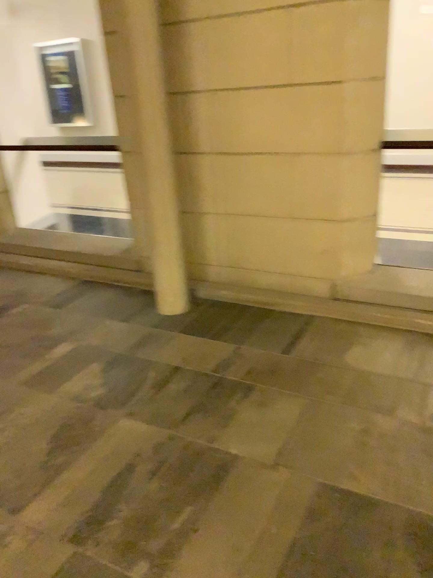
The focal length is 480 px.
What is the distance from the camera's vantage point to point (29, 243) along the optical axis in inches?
177

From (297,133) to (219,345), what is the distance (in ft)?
4.42

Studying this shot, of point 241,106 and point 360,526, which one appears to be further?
point 241,106

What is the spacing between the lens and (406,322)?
2.73 m

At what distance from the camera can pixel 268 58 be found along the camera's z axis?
2793 millimetres

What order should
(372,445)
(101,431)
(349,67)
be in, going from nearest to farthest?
1. (372,445)
2. (101,431)
3. (349,67)

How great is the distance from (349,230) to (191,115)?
4.21 ft

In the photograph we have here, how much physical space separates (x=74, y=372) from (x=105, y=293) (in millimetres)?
1047

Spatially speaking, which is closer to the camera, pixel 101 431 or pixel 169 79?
pixel 101 431

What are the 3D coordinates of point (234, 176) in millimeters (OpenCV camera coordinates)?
(127, -711, 3207)

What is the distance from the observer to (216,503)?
170 cm

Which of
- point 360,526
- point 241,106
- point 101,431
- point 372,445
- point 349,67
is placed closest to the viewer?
point 360,526

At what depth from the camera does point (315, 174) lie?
2.93 meters

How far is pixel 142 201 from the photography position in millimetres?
3662

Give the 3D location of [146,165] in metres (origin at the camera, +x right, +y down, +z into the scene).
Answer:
(-0.41, -0.70, 2.86)

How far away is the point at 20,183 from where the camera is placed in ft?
15.4

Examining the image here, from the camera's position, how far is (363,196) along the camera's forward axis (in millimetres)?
2875

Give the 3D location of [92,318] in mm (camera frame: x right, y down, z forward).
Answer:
(-806, 234, 3145)

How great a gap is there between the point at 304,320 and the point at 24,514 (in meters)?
1.80

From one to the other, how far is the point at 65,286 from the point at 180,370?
1.59m

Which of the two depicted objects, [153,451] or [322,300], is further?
[322,300]

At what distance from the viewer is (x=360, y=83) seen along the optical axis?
2.64 meters

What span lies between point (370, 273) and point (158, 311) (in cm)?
142
